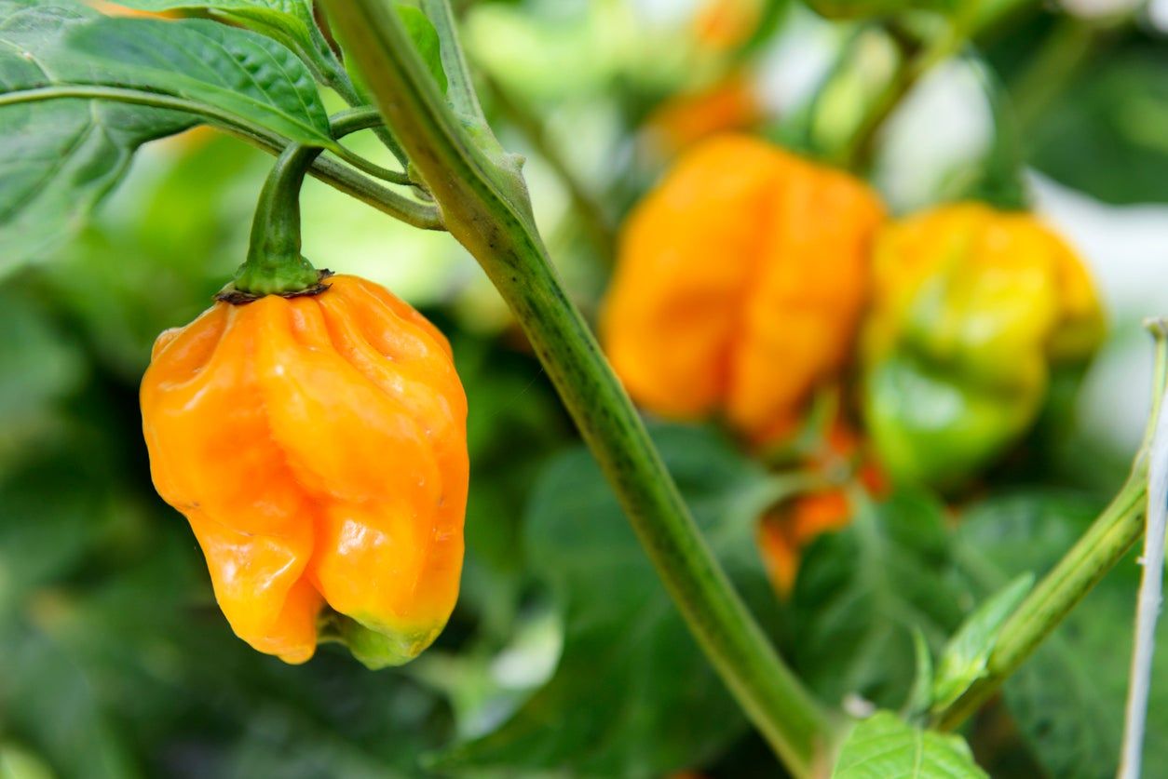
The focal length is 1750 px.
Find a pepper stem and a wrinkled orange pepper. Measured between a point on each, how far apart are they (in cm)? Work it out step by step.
Pepper stem: at (278, 236), depth ≈ 20.8 cm
Wrinkled orange pepper: at (317, 462), depth ≈ 20.6 cm
Difference in the image plane ≈ 2.7 cm
Depth difference = 20.8 − 20.6 = 0.2 cm
Straight-line distance = √(difference in the image plane² + depth difference²) = √(2.7² + 0.2²) = 2.7 cm
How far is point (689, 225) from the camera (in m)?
0.34
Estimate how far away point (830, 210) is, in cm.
34.0
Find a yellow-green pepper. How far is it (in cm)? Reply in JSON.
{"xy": [967, 337], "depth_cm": 32.7}
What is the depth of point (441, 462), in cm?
20.8
